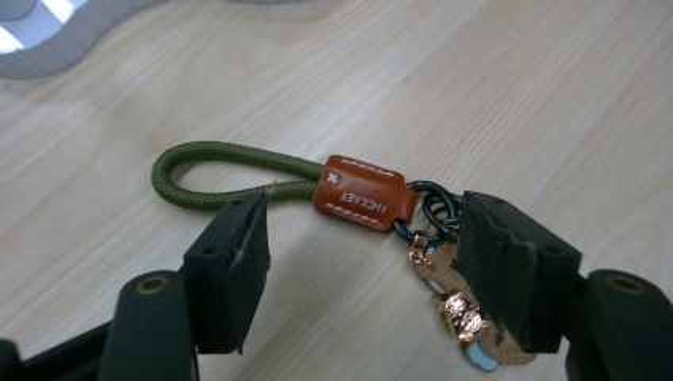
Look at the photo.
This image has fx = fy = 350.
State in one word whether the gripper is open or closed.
Open
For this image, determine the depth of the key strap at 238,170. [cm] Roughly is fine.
14
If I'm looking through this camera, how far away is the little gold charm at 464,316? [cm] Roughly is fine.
12
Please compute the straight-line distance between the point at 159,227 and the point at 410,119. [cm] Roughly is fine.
11
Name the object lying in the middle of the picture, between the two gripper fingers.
A keychain
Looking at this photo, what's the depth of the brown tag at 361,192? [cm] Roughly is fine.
13
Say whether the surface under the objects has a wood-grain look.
Yes, it does.
